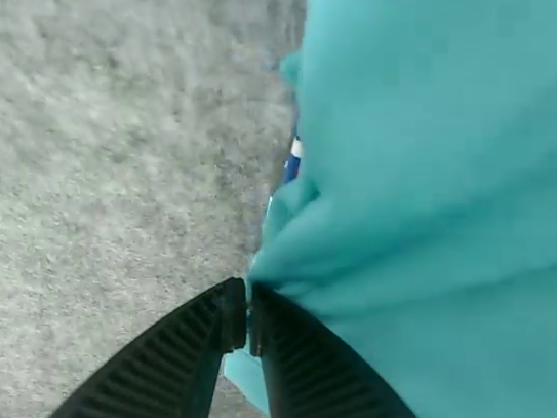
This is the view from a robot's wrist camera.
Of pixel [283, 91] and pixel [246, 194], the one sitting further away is pixel [246, 194].
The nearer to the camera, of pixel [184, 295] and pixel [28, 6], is pixel [28, 6].
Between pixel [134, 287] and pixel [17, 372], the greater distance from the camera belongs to pixel [17, 372].
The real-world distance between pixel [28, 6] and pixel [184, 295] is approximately 11.1 cm.
